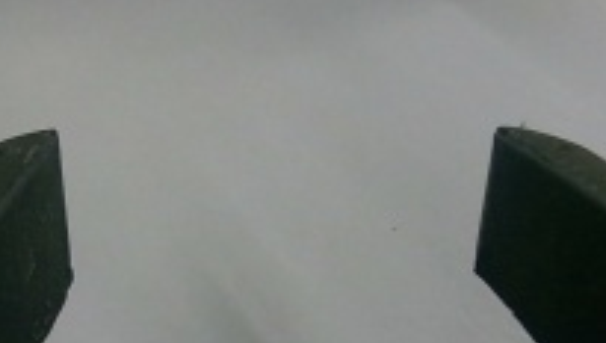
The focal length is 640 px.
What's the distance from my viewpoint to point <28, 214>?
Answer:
84 mm
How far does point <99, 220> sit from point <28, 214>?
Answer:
97 mm
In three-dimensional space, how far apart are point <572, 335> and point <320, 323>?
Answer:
86 mm
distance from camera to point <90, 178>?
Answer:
187 mm
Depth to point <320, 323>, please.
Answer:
169 mm
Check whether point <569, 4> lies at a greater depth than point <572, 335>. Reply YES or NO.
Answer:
YES
